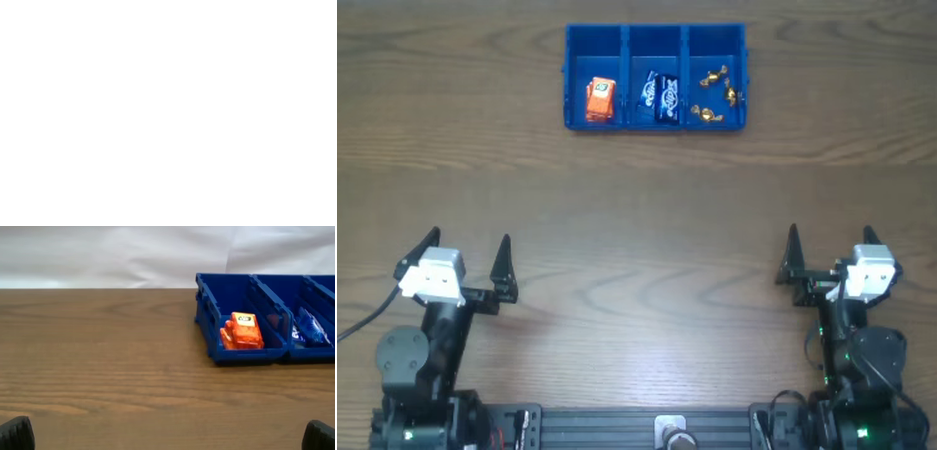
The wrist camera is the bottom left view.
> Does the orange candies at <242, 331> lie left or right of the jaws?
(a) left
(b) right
b
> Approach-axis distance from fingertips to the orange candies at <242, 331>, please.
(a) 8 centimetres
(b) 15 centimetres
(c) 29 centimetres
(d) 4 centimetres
c
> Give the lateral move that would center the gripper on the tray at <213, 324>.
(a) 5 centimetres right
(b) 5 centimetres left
a
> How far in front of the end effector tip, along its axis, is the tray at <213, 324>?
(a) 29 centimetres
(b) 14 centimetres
a
